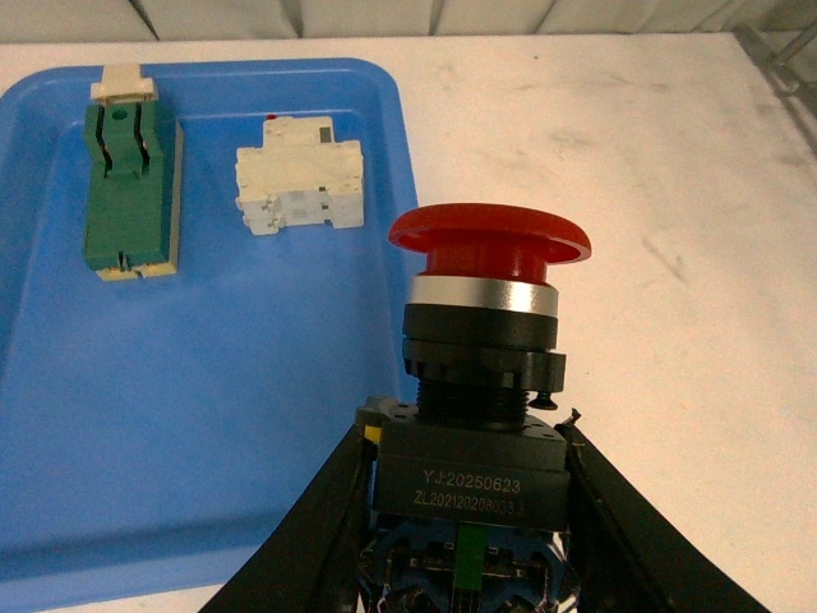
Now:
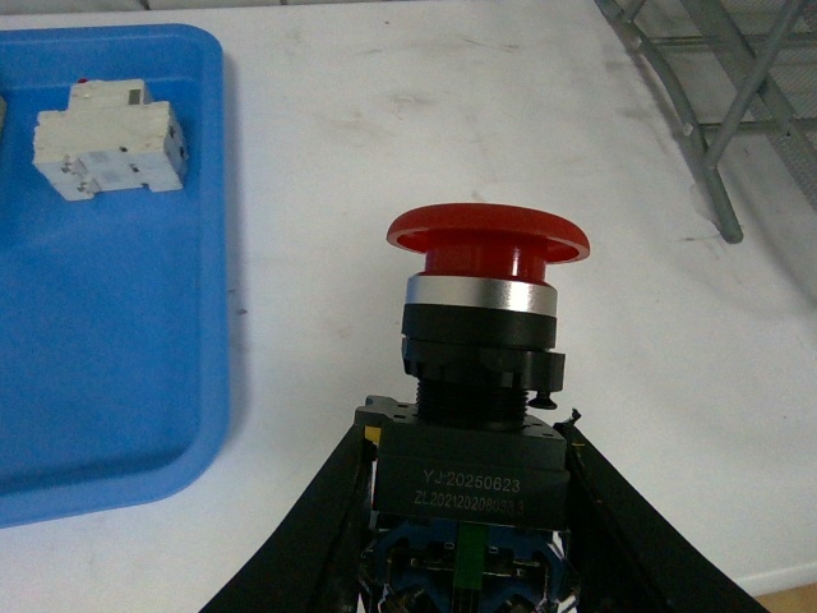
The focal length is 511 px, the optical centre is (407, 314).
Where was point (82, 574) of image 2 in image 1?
out of view
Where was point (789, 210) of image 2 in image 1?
out of view
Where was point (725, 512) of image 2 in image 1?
out of view
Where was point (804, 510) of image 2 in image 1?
out of view
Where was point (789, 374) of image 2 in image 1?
out of view
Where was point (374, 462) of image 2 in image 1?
on the gripper
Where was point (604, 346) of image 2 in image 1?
[634, 424]
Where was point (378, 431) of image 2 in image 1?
on the gripper
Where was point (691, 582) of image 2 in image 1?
on the gripper
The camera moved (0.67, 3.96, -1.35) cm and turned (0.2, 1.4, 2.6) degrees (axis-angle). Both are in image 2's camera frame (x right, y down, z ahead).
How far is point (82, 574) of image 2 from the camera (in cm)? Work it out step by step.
In image 1: out of view, so can't triangulate
Depth by eye ≈ 23.6 cm
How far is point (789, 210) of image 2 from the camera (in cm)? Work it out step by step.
In image 1: out of view, so can't triangulate
Depth by eye ≈ 37.5 cm
